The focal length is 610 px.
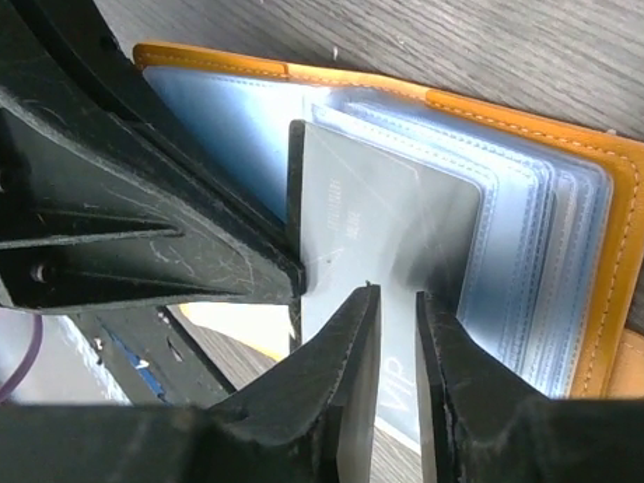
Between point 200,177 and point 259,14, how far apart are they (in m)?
0.06

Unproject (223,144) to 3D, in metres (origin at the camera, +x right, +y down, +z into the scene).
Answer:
(-0.028, -0.028, 0.181)

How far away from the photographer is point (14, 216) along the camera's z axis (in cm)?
17.3

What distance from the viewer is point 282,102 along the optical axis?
0.535 ft

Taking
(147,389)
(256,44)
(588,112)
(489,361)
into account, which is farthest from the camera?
(147,389)

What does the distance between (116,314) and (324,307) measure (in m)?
0.23

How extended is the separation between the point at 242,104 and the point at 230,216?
3.2cm

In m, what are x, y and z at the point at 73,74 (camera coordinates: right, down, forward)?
(-0.063, -0.043, 0.163)

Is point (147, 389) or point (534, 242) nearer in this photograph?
point (534, 242)

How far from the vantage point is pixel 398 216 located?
14.6cm

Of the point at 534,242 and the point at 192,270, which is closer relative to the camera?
the point at 534,242

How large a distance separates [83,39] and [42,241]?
54 millimetres

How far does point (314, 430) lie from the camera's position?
0.215 ft

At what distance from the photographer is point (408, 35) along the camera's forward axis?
145mm

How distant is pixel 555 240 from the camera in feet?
0.40

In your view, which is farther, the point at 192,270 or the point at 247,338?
the point at 247,338

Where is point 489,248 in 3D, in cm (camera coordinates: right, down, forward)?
(3.7, 0.2, 13.1)

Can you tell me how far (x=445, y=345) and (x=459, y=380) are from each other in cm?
1.6

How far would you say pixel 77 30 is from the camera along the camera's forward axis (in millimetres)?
164

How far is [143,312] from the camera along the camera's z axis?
0.34 metres

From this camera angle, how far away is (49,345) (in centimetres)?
51.0

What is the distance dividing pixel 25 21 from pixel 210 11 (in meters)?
0.06

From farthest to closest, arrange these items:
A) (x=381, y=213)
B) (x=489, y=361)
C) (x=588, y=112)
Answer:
(x=381, y=213)
(x=588, y=112)
(x=489, y=361)
